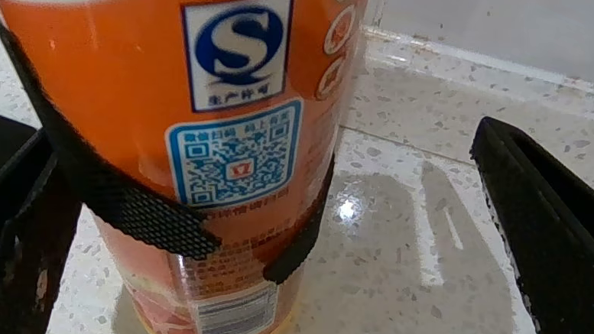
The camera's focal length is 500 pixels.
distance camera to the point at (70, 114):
0.066 m.
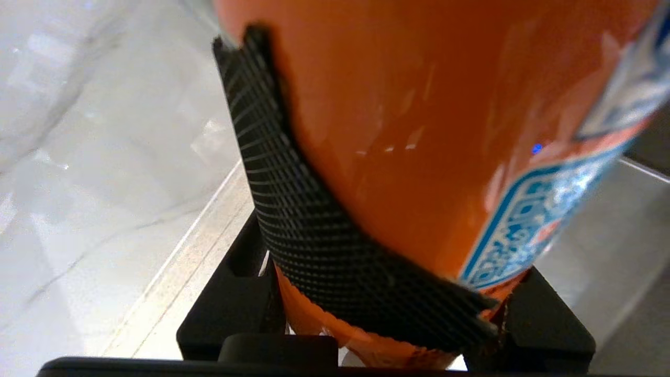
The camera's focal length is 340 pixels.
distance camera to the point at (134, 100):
0.340 m.
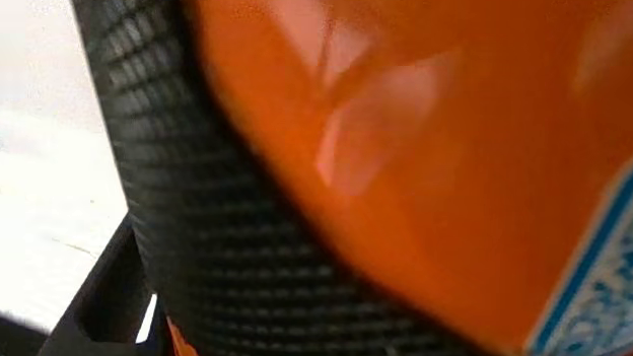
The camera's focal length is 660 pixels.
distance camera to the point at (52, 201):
0.368 m.
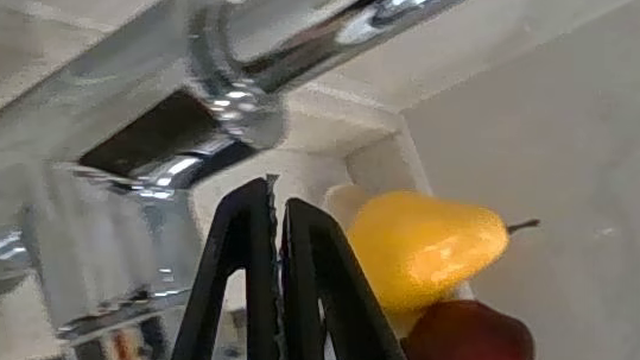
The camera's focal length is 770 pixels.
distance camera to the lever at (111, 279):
0.192 m.
